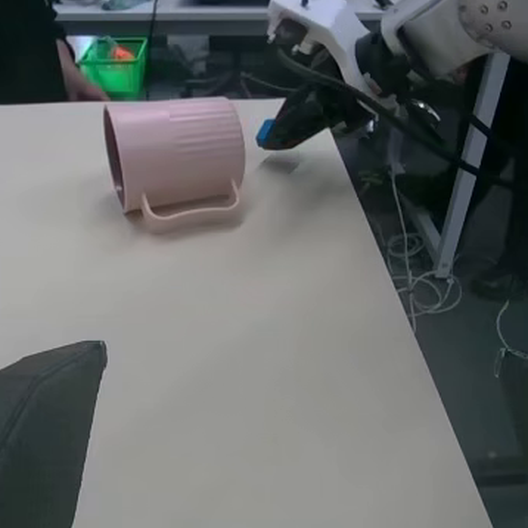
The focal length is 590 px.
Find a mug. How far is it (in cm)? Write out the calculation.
Pixel: (173, 151)
Edges: (172, 101), (178, 228)
Apparent size = √((178 − 172)² + (228 − 101)²) = 127 px
Real size ≈ 9.4 cm
Distance from the camera = focal length × real size / apparent size = 590 × 9.4 / 127 = 43.7 cm
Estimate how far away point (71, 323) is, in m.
0.353
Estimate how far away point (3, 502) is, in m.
0.064
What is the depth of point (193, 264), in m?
0.405
